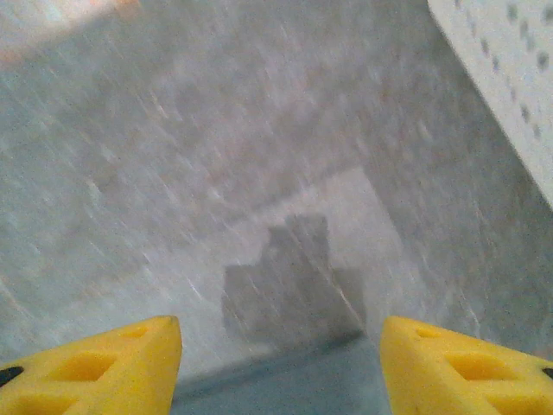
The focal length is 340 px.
What's the distance to the spot at [143, 14] from the camera position? 0.181 m.
What's the distance to the spot at [38, 396] from the camera position? 0.059 m.
What's the distance to the spot at [419, 178] from the camera position? 0.165 m.
What's the distance to the spot at [83, 303] from the camera position? 0.168 m.
